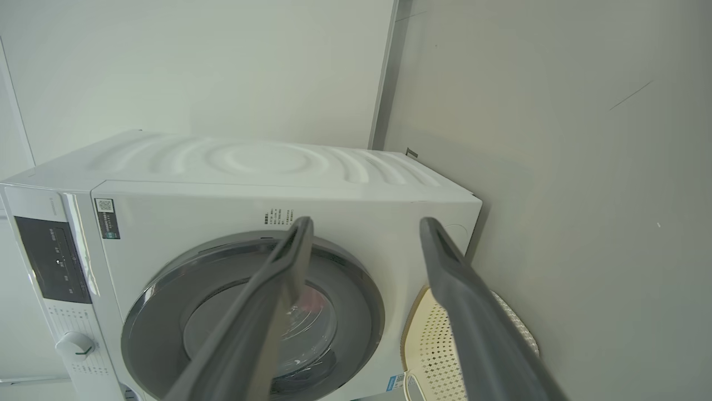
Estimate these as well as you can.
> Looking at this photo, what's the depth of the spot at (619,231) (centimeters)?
35.0
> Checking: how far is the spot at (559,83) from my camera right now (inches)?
17.5
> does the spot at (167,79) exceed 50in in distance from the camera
No
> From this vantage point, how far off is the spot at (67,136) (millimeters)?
823
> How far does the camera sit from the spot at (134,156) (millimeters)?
527
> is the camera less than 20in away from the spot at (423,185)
No
